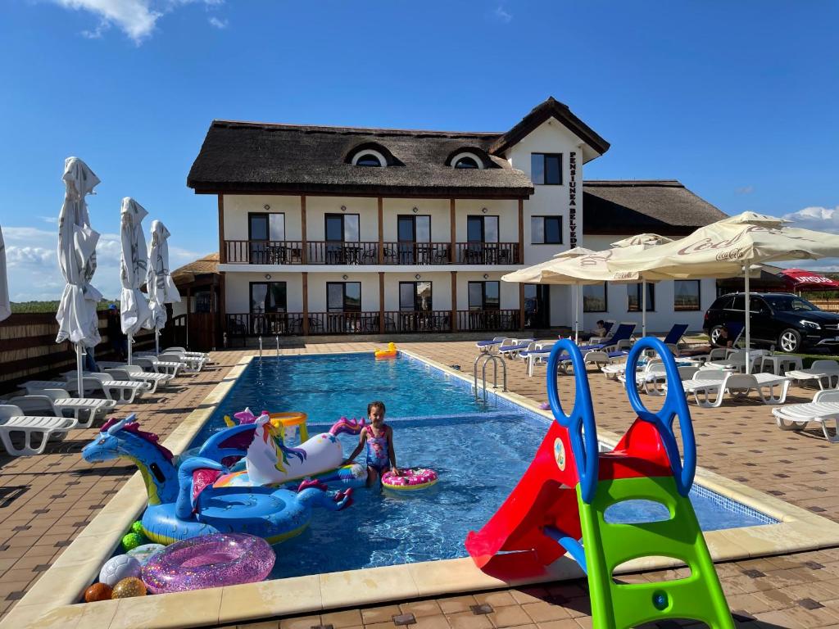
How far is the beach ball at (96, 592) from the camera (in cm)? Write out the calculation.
Endpoints: (83, 594), (112, 590)
Physical size ≈ 17.1 cm
Size in the image = sqrt((112 - 83)^2 + (594 - 590)^2) = 29 px
Focal length ≈ 560 px
Depth = focal length * physical size / size in the image = 560 * 17.1 / 29 = 330.2 cm
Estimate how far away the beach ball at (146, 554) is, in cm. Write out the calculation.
Endpoints: (139, 564), (163, 544)
Physical size ≈ 21.2 cm
Size in the image = sqrt((163 - 139)^2 + (564 - 544)^2) = 31 px
Depth = focal length * physical size / size in the image = 560 * 21.2 / 31 = 383.0 cm
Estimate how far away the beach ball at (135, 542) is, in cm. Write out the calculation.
Endpoints: (121, 546), (144, 536)
Physical size ≈ 18.2 cm
Size in the image = sqrt((144 - 121)^2 + (546 - 536)^2) = 25 px
Depth = focal length * physical size / size in the image = 560 * 18.2 / 25 = 407.7 cm
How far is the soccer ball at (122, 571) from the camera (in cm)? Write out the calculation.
Endpoints: (98, 580), (139, 562)
Physical size ≈ 27.9 cm
Size in the image = sqrt((139 - 98)^2 + (580 - 562)^2) = 45 px
Depth = focal length * physical size / size in the image = 560 * 27.9 / 45 = 347.2 cm
